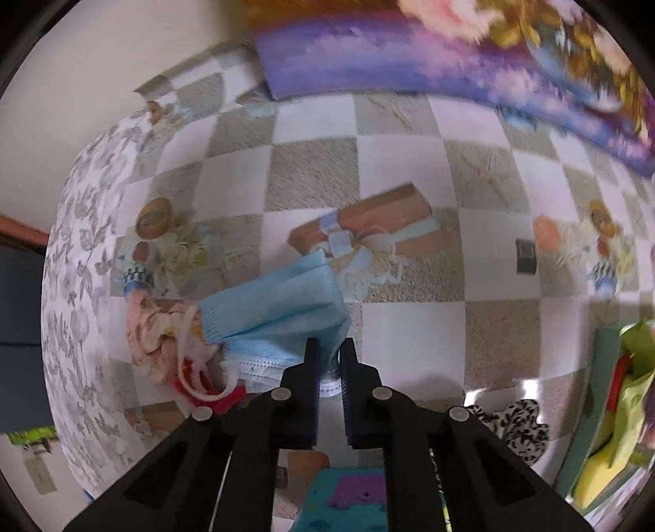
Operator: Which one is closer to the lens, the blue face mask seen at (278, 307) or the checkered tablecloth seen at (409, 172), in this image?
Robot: The blue face mask is nearer.
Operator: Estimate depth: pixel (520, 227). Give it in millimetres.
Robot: About 139 mm.
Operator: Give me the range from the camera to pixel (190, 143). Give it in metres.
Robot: Depth: 0.194 m.
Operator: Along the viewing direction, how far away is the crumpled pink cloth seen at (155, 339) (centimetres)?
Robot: Roughly 13.9 cm.
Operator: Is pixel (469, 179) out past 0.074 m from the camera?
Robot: yes
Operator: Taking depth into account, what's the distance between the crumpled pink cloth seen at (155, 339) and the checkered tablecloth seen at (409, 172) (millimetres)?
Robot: Looks like 210 mm.
